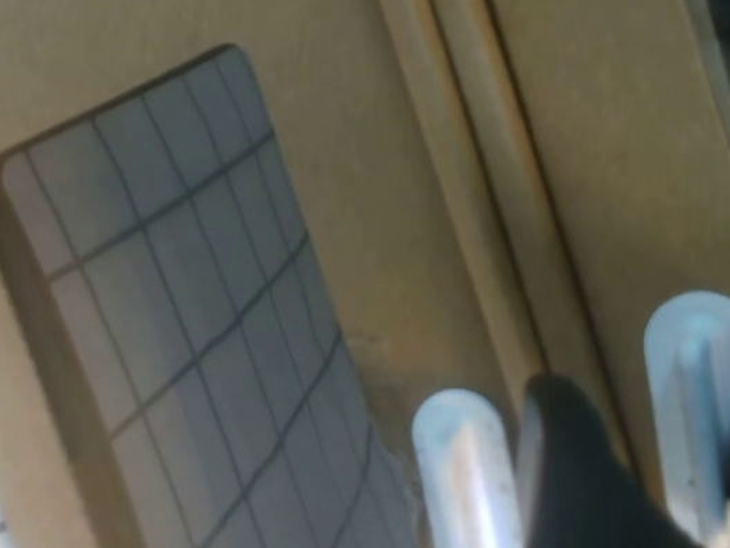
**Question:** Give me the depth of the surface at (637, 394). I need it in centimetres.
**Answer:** 13.2 cm.

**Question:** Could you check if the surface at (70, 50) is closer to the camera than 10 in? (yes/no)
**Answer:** Yes.

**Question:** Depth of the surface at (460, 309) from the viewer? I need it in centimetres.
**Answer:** 13.9 cm.

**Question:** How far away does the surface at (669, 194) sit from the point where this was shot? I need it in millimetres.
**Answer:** 126 mm.

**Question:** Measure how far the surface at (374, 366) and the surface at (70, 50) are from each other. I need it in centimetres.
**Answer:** 8.5 cm.

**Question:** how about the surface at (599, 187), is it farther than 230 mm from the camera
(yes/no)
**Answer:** No.

